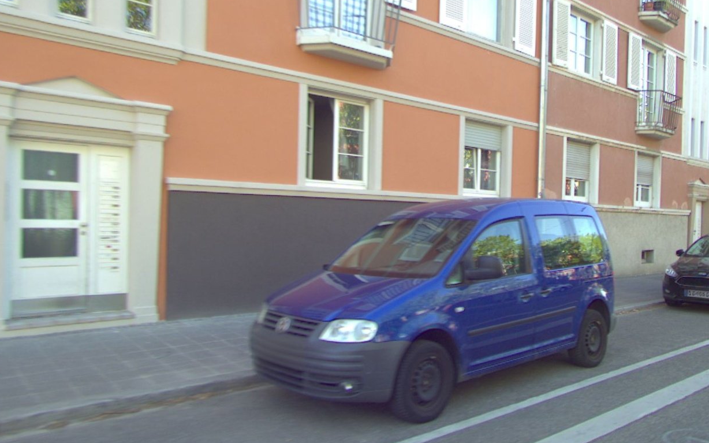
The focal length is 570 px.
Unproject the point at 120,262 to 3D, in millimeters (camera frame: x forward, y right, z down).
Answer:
(7525, -3016, 509)

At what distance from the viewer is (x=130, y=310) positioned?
7417 millimetres

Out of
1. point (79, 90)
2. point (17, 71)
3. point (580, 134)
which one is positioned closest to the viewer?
point (17, 71)

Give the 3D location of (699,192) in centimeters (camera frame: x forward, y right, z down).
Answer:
(1820, 1118, -91)

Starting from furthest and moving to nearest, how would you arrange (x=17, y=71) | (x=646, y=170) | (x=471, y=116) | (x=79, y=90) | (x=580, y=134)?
1. (x=646, y=170)
2. (x=580, y=134)
3. (x=471, y=116)
4. (x=79, y=90)
5. (x=17, y=71)

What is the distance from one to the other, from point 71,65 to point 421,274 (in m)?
5.01

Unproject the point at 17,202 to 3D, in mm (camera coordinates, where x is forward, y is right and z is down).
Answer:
(6785, -3902, -214)

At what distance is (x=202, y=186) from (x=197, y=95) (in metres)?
1.19

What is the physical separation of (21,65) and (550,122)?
414 inches

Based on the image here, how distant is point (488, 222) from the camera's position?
5254 millimetres

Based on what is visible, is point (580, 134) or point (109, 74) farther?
point (580, 134)

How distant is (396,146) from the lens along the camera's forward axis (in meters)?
10.2

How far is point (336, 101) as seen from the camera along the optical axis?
9.62 m

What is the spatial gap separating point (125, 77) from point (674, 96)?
52.3ft

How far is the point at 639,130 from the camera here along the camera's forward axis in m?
15.9

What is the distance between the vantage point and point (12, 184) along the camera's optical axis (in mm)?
6743

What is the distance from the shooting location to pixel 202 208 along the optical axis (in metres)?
7.90

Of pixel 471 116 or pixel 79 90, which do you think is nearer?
pixel 79 90

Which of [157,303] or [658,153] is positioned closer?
[157,303]

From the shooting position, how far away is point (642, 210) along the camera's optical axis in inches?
631

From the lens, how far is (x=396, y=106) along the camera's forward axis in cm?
1017

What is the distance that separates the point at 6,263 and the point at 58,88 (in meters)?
2.04

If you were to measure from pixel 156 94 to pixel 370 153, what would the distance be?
12.5ft
